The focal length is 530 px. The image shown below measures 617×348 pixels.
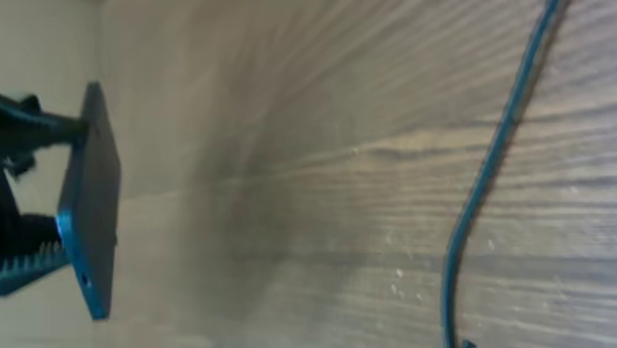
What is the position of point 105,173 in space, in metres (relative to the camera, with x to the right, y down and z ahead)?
(-0.126, -0.001, 0.317)

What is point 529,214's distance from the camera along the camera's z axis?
277 millimetres

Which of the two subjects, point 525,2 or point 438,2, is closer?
point 525,2

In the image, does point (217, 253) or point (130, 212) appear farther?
point (130, 212)

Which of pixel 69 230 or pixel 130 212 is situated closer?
pixel 69 230

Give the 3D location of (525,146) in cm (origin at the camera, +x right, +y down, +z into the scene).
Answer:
(10.4, -1.3, 28.2)

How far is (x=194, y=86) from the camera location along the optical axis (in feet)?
1.986

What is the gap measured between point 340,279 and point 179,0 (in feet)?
1.450

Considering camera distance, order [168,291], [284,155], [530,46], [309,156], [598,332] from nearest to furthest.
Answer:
[598,332] < [530,46] < [309,156] < [284,155] < [168,291]

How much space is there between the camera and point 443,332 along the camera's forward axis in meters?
0.310

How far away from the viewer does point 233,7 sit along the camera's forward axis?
1.763 ft

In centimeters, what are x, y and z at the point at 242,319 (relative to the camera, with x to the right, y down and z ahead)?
(-6.3, 13.5, 48.7)

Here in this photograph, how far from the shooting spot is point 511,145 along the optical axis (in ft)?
0.945

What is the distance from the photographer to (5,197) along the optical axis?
323 millimetres

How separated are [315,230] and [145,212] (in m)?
0.388

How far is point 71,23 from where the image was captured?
0.925m

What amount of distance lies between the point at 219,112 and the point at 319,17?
6.78 inches

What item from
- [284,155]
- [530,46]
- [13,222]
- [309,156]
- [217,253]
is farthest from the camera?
[217,253]

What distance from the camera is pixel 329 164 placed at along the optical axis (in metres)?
0.400

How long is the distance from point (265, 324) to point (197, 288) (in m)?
0.138

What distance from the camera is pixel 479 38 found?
1.006 feet

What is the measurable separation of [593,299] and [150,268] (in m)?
0.554

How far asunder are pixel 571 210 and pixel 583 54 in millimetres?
70
